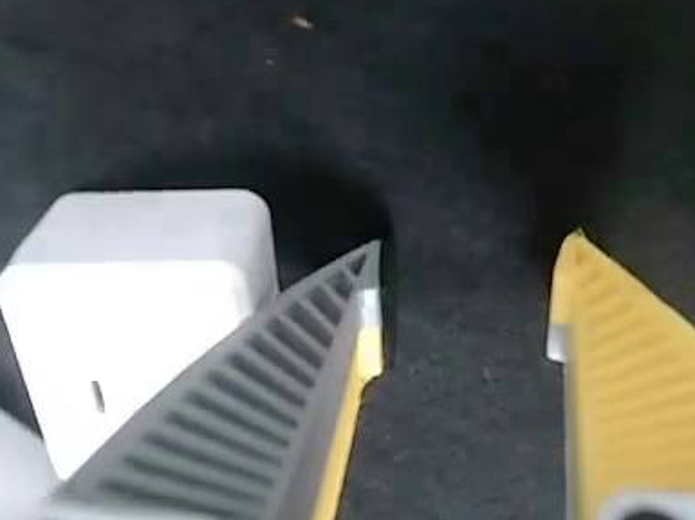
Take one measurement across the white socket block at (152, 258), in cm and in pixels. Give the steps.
Physical size ≈ 4.6 cm
Endpoints: (22, 374), (230, 190)
Size in pixels = √((230 - 22)² + (374 - 190)²) = 278 px
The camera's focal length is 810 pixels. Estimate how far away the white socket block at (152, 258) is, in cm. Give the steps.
Depth = focal length × physical size / size in pixels = 810 × 4.6 / 278 = 13.4 cm
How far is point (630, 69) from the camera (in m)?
0.130
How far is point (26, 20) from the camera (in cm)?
13.1
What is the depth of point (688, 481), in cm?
8.4
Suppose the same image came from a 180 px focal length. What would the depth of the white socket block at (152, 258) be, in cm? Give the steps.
Depth = focal length × physical size / size in pixels = 180 × 4.6 / 278 = 3.0 cm
